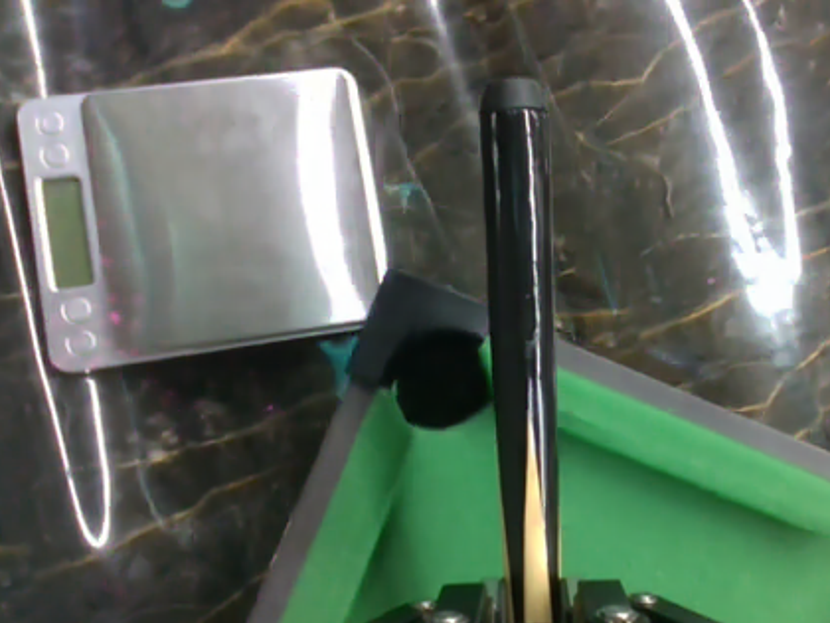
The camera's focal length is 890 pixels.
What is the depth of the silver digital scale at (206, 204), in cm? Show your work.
True size ≈ 12.5 cm
Opposite edges: (34, 238), (373, 195)
Apparent size = √((373 - 34)² + (238 - 195)²) = 342 px
Distance = focal length × true size / apparent size = 890 × 12.5 / 342 = 32.5 cm
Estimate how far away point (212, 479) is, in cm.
35.2
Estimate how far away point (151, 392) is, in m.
0.35
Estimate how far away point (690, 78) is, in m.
0.38
